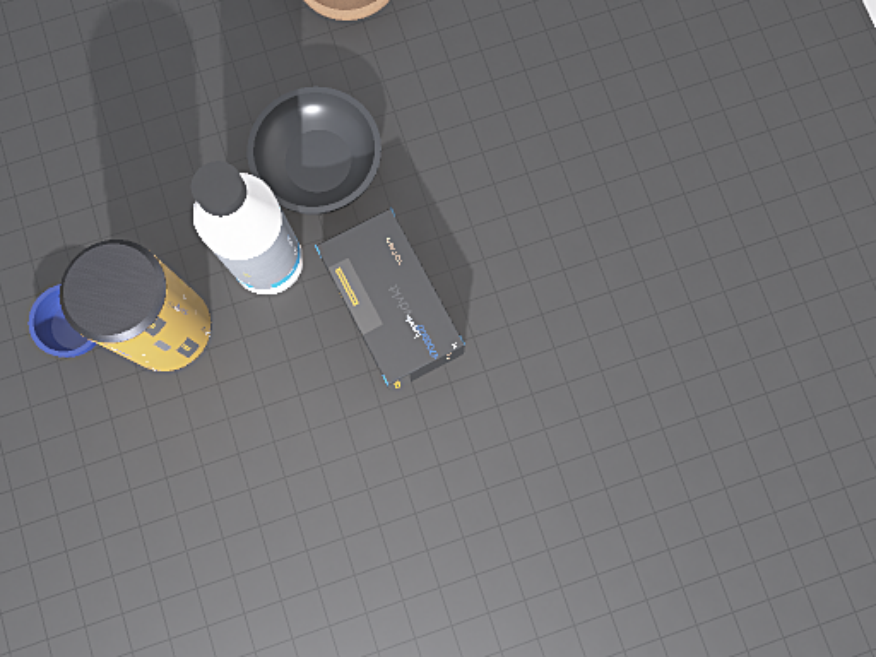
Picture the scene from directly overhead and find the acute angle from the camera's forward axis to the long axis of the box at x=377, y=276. ~27 deg
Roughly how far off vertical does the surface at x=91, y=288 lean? ~90 deg
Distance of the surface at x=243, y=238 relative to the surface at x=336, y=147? ~16.7 cm
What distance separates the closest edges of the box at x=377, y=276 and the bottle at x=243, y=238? ~1.4 cm
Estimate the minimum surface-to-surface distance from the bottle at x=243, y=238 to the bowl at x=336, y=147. ~1.0 cm
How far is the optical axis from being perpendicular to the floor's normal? ~79 deg
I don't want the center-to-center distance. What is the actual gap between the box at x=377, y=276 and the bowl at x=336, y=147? ~2.2 cm
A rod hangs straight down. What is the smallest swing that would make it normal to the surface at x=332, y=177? ~2 deg
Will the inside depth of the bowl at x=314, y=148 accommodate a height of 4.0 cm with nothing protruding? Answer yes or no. no
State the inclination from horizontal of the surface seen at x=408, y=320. ~0 deg
